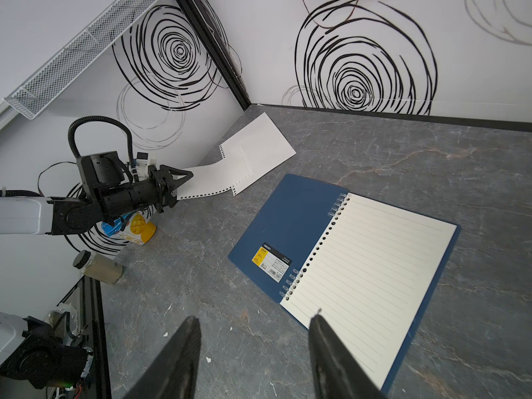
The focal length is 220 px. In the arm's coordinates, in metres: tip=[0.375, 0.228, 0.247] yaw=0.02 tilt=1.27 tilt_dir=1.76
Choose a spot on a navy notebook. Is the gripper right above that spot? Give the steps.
Navy notebook: at (286, 221)
Where the gripper would land: (351, 390)
Gap right in the image ≈ -0.052 m
Gap up in the image ≈ 0.232 m
Image right, in the arm's axes = (cos(yaw), sin(yaw)) = (cos(0.02), sin(0.02)) = (1.000, 0.020)
Image up, in the arm's axes = (-sin(yaw), cos(yaw)) = (-0.020, 1.000)
Move = gap right × image right + gap up × image up = -0.052 × (1.000, 0.020) + 0.232 × (-0.020, 1.000) = (-0.057, 0.231) m
Target = tip + move = (0.375, 0.228) + (-0.057, 0.231) = (0.318, 0.459) m
Length of the move = √((-0.057)² + 0.231²) = 0.238 m
Lined up (within 0.02 m)? 0.238 ≥ 0.02, so no
